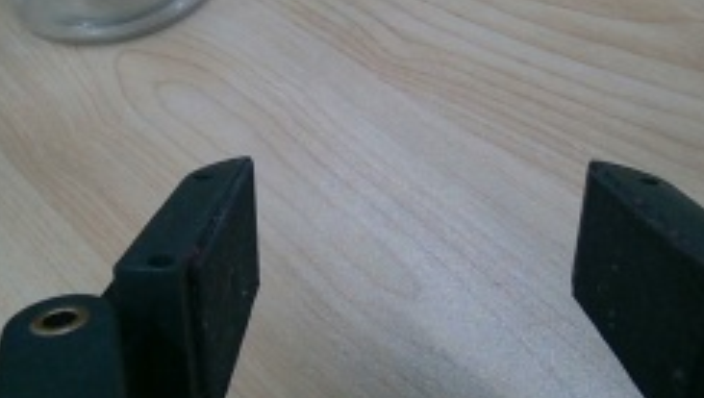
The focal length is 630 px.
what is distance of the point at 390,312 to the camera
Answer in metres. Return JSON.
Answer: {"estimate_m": 0.139}
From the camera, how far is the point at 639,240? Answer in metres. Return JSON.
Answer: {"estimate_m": 0.084}
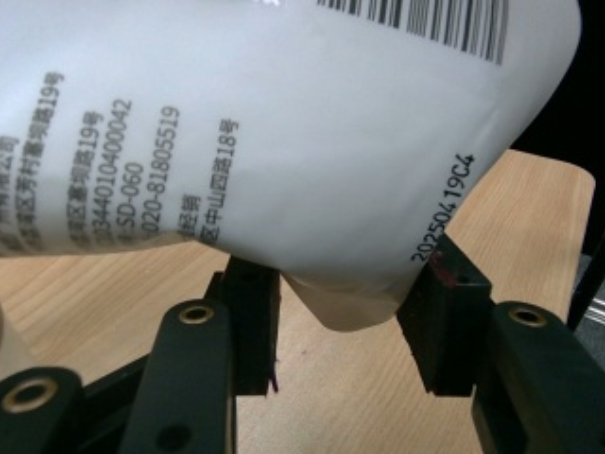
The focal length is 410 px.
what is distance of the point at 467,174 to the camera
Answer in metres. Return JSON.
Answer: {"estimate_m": 0.063}
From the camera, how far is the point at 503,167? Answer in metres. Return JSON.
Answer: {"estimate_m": 0.322}
